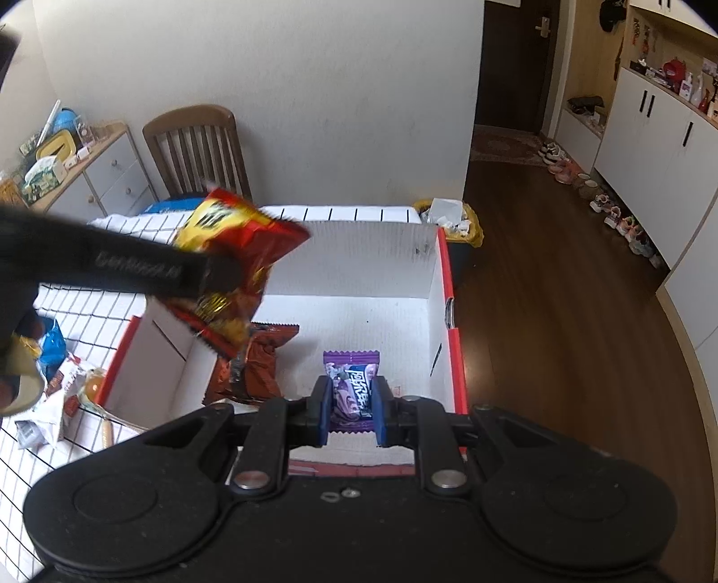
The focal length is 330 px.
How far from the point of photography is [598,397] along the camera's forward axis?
39.53 inches

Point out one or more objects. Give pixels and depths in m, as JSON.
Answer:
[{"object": "dark reddish-brown snack bag", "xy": [254, 363], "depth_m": 0.289}, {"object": "box", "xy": [442, 287], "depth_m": 0.271}, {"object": "small purple packet", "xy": [352, 386], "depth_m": 0.140}, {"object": "wooden chair", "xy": [198, 148], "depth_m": 1.041}]

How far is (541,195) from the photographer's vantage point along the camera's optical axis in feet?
5.911

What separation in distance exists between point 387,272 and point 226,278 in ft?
0.726

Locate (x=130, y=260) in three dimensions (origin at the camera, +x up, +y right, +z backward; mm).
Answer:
(14, -69, -87)

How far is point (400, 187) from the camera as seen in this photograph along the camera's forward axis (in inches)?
47.87

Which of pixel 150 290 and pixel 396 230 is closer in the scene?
pixel 150 290

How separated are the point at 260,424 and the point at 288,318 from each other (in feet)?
0.981

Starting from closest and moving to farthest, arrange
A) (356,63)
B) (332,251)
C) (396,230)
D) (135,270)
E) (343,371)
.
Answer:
(135,270) → (343,371) → (396,230) → (332,251) → (356,63)

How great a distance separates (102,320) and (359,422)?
0.458 metres

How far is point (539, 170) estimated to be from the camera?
6.545ft

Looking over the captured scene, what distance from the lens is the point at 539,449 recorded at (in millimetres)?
62

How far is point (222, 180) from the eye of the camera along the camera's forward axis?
1.112 m

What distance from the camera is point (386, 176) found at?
1178mm

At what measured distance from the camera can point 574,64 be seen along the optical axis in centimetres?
160.0

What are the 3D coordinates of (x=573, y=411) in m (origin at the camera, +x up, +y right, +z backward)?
(-0.385, 0.813, -0.990)

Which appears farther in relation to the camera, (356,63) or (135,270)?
(356,63)

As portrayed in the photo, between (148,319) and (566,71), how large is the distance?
2.918 meters
